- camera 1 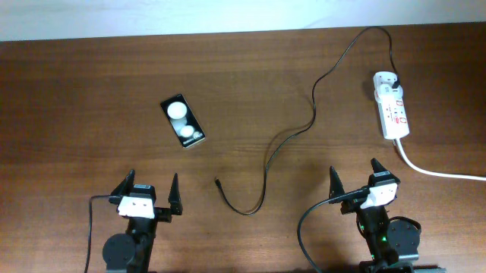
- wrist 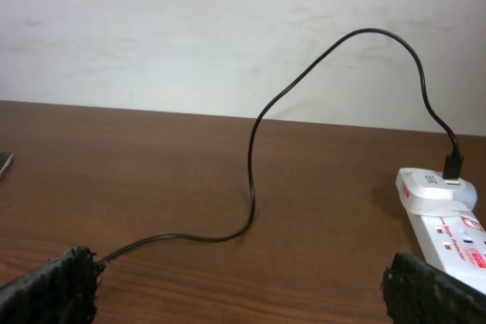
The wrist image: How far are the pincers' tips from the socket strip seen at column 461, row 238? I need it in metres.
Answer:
0.308 m
